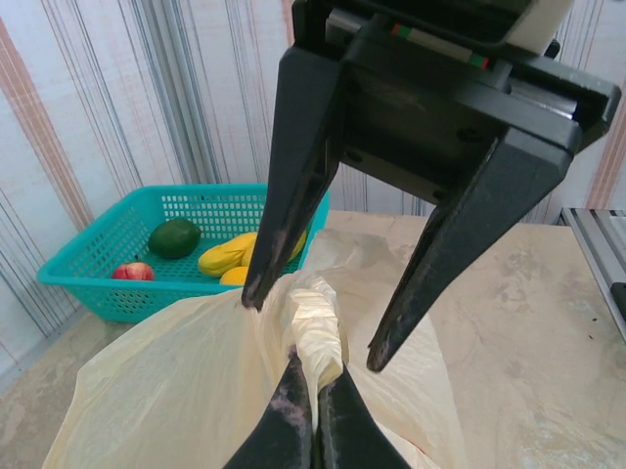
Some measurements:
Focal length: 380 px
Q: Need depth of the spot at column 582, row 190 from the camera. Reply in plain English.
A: Measured from the camera, the spot at column 582, row 190 is 65.1 centimeters away.
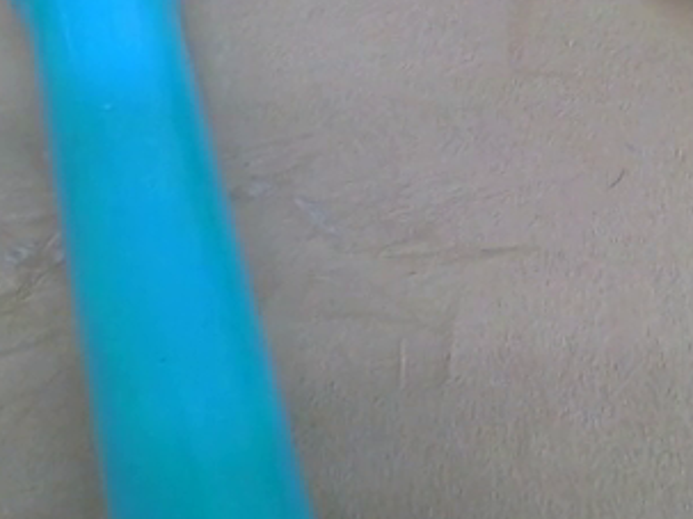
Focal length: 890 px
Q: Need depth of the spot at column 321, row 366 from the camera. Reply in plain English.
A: Measured from the camera, the spot at column 321, row 366 is 18.2 centimeters away.
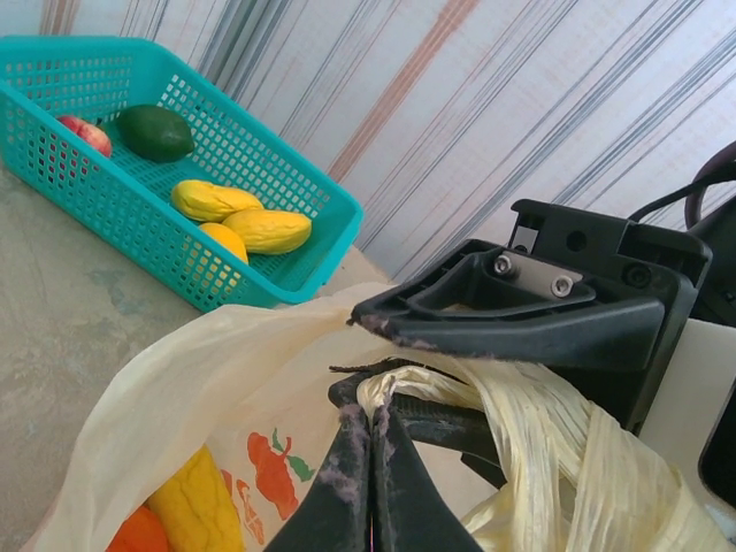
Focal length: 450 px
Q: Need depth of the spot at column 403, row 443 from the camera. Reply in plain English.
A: Measured from the camera, the spot at column 403, row 443 is 8.0 centimeters away.
